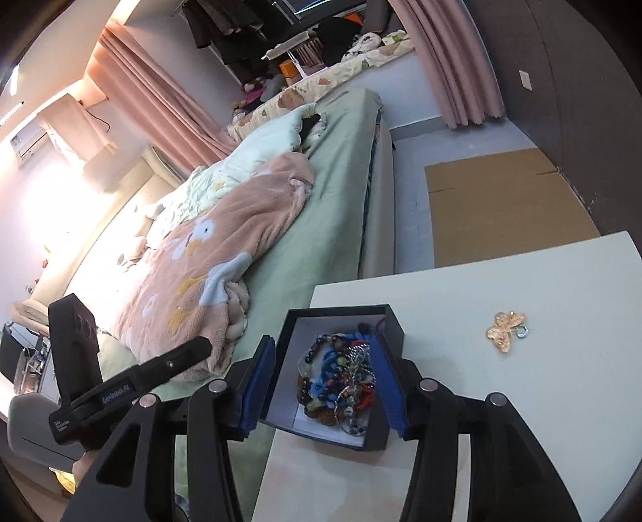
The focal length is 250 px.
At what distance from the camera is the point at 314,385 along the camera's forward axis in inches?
8.50

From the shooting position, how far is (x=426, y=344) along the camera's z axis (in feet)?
0.70

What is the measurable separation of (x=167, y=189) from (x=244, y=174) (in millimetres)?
1877

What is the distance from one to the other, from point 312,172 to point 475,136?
1199mm

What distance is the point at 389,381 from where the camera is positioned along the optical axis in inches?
3.46

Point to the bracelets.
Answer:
[341,382]

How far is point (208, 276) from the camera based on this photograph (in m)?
0.39

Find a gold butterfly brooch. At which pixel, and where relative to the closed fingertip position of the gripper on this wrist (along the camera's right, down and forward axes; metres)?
(506, 330), offset (0.166, 0.013, 0.042)

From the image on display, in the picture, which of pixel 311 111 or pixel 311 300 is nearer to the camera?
pixel 311 300

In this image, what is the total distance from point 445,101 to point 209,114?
175.6cm

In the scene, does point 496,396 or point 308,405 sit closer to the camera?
point 496,396

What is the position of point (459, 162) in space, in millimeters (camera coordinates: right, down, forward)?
(709, -580, 1029)

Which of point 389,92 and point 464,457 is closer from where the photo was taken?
point 464,457

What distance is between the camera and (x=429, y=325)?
0.735 ft

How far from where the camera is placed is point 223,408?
7.2 centimetres

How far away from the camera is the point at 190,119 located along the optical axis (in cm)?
150.1

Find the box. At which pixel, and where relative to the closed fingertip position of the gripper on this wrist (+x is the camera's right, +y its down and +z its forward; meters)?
(379, 436), offset (0.044, 0.087, 0.028)

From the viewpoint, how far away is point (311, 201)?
52.5cm

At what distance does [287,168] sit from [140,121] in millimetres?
2138

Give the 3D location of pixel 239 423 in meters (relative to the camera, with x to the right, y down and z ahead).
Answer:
(-0.027, 0.048, 0.067)
